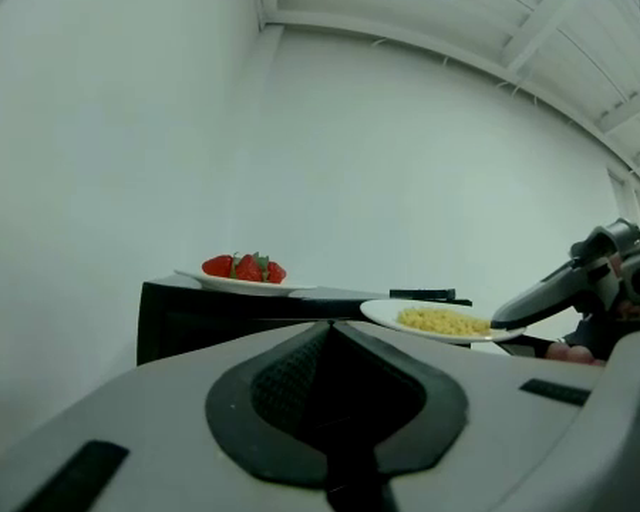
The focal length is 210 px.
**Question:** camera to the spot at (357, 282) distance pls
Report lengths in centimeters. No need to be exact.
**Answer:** ~98 centimeters.

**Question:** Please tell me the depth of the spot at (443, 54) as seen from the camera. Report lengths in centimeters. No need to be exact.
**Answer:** ~97 centimeters.

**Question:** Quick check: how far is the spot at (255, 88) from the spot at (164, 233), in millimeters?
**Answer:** ~853 millimeters.

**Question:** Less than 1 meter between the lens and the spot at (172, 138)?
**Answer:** Yep.

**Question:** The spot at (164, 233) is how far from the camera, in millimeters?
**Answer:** ~638 millimeters.

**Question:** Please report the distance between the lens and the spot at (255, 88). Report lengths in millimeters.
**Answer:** ~888 millimeters.

